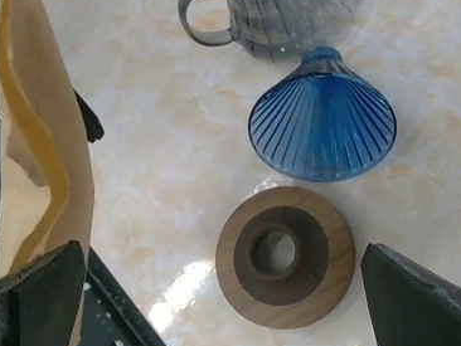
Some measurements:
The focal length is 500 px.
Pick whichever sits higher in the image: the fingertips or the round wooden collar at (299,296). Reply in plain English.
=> In the image, the fingertips appear higher than the round wooden collar at (299,296).
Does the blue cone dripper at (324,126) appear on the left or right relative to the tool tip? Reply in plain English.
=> Right for the blue cone dripper at (324,126).
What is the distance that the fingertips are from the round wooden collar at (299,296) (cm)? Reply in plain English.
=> I estimate 19.2 centimetres.
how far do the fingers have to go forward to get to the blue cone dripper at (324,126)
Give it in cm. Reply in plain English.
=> Roughly 17.4 centimetres ahead of the tips.
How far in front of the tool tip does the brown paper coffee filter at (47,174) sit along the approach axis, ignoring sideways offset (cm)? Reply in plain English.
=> 0.7 centimetres ahead.
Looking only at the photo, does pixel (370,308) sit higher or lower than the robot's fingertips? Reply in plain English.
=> Pixel (370,308) is lower in the photo.
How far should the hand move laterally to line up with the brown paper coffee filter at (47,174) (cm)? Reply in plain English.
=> Should be 4.6 centimetres left.
